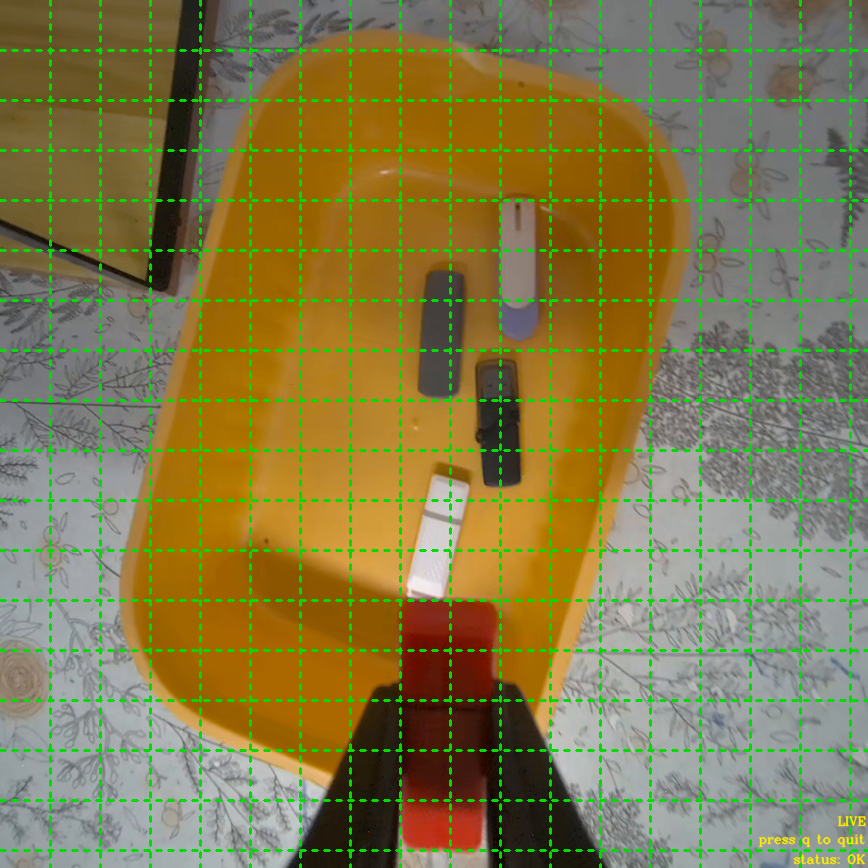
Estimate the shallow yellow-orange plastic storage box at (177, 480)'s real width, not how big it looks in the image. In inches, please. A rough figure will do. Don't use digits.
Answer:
seven inches
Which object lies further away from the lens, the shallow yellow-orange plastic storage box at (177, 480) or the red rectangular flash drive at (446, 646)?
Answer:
the shallow yellow-orange plastic storage box
